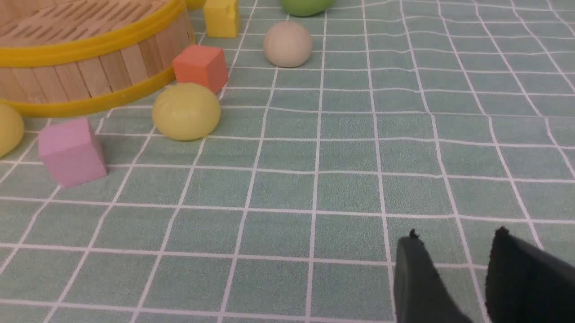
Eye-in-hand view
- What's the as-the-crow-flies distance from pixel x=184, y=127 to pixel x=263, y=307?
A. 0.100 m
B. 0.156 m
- B
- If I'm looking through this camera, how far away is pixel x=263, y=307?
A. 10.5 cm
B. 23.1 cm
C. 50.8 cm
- B
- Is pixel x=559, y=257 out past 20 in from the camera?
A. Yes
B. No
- B
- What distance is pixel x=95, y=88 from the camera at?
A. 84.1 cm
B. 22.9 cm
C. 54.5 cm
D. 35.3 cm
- D
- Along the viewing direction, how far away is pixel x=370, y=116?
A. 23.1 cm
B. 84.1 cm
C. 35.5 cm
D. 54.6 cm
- C
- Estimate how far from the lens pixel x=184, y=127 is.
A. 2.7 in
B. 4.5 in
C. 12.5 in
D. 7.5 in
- C
